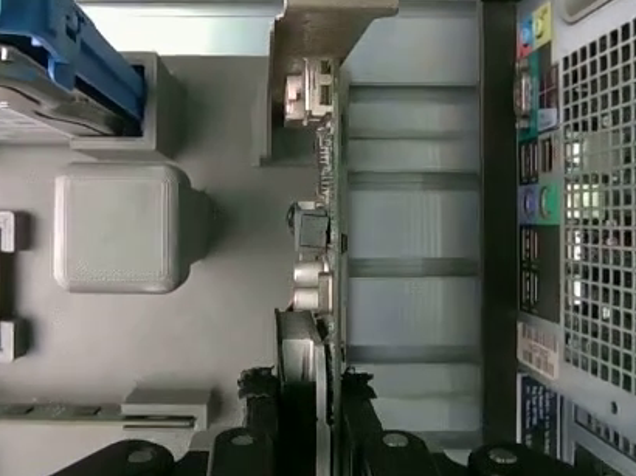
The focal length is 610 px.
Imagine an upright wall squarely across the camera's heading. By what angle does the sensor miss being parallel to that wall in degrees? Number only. 86
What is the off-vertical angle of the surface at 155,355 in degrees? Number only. 88
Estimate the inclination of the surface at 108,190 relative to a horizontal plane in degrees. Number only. 1
